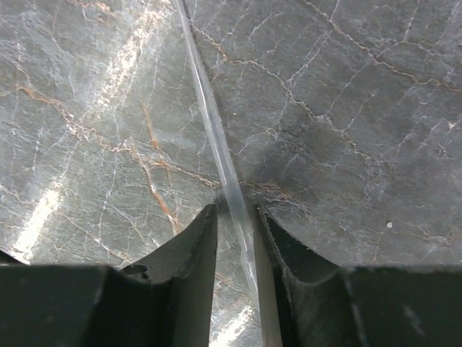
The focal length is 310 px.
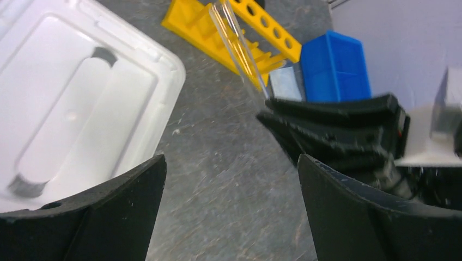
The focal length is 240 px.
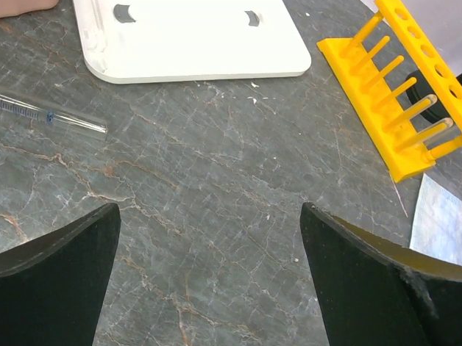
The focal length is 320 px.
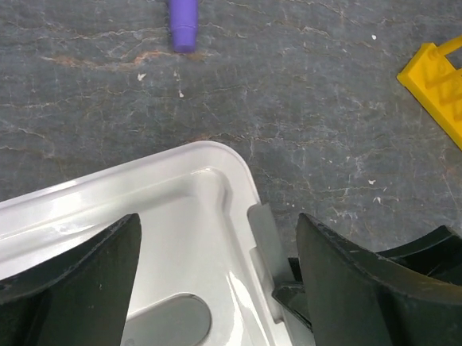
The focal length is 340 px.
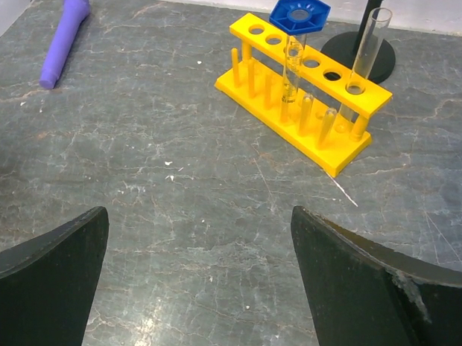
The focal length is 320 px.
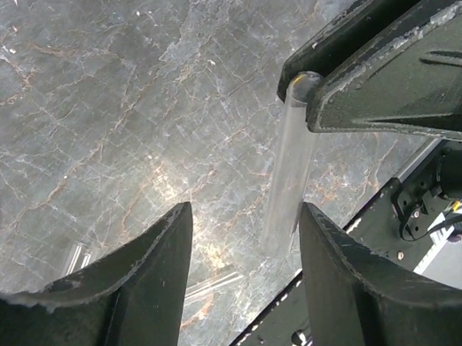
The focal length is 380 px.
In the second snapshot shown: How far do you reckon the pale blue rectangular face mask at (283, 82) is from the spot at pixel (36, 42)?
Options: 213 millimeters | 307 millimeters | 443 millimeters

443 millimeters

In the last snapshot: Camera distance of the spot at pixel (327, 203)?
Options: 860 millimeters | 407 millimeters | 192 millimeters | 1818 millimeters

407 millimeters

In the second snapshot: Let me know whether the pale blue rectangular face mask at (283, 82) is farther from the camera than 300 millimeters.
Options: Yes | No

Yes

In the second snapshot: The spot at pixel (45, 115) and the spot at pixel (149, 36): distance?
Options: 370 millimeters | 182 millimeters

182 millimeters

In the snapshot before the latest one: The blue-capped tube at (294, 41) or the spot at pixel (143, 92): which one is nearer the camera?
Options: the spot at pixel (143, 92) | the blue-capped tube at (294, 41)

the blue-capped tube at (294, 41)

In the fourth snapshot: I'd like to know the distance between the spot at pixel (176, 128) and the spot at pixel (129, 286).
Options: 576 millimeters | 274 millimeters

274 millimeters

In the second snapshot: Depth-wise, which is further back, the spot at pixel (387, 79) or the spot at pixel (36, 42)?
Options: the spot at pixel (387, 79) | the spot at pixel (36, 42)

the spot at pixel (387, 79)

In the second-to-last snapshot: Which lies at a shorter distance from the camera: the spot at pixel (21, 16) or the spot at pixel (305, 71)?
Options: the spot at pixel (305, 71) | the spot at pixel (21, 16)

the spot at pixel (305, 71)

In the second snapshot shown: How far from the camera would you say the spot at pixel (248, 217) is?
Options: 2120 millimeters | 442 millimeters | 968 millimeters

442 millimeters

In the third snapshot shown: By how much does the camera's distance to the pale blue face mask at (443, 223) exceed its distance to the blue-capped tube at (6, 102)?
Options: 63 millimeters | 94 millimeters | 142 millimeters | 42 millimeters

142 millimeters

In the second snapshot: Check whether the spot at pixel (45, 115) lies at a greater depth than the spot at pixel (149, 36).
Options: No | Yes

No

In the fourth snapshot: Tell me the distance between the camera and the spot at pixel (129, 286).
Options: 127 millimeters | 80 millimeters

127 millimeters

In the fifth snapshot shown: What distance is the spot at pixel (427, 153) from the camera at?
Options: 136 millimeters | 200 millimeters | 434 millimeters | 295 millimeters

434 millimeters

